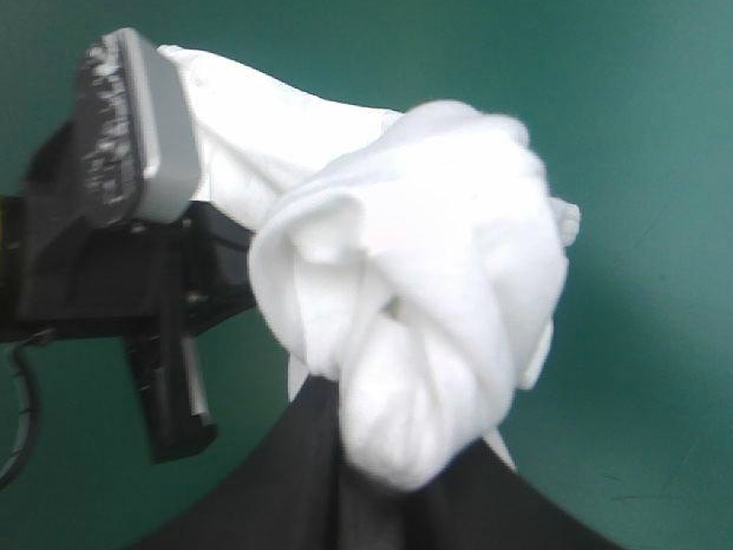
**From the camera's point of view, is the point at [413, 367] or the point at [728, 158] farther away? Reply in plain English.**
Farther: the point at [728, 158]

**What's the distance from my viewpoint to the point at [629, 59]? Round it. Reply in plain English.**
13 inches, roughly.

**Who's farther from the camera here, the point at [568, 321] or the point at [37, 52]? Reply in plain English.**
It's the point at [37, 52].

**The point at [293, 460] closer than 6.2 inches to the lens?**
yep

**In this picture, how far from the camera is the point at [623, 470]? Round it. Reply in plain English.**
The point at [623, 470] sits about 11 inches away.

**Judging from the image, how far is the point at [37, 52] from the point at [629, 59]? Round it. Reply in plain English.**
Straight line: 23 inches.

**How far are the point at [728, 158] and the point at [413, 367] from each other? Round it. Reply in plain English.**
roughly 11 inches

